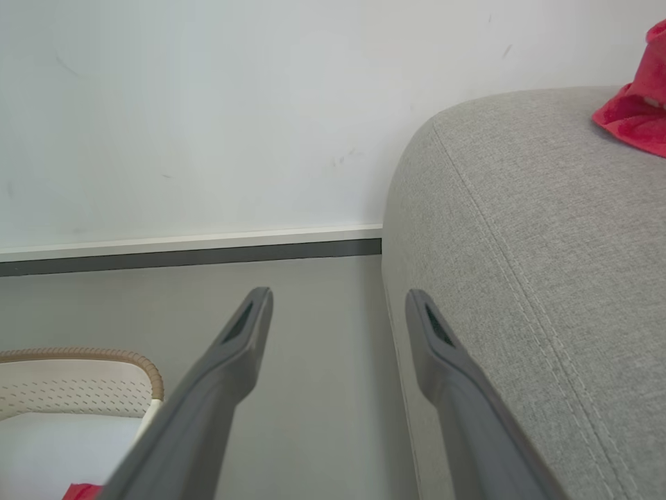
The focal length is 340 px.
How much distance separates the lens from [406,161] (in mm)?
360

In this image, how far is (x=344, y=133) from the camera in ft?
1.718

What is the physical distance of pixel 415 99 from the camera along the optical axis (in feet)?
1.617

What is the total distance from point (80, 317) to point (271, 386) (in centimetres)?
37.6

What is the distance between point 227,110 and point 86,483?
1.590ft

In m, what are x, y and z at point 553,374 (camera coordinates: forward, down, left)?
(0.146, 0.057, -0.100)

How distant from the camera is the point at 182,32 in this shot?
437mm

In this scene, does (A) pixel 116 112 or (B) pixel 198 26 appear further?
(A) pixel 116 112

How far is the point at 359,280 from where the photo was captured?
2.069ft

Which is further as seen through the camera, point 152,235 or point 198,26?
point 152,235

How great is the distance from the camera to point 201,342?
0.542 metres

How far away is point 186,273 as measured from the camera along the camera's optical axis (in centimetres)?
66.3

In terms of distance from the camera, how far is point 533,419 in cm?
14.3

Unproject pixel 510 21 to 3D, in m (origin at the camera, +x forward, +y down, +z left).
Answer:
(0.431, -0.287, -0.222)

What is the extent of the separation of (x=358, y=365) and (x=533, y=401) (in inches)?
14.69

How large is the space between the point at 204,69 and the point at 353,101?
202 mm

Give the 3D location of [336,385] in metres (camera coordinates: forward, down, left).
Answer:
(0.478, 0.196, -0.004)

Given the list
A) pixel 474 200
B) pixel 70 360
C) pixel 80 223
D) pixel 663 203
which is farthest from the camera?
pixel 80 223

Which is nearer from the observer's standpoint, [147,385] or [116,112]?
[147,385]

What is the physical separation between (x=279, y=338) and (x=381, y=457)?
0.234m

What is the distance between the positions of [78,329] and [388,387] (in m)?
0.525

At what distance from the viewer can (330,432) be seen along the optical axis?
0.429 metres

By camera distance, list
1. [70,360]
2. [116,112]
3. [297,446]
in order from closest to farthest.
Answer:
[70,360] → [297,446] → [116,112]
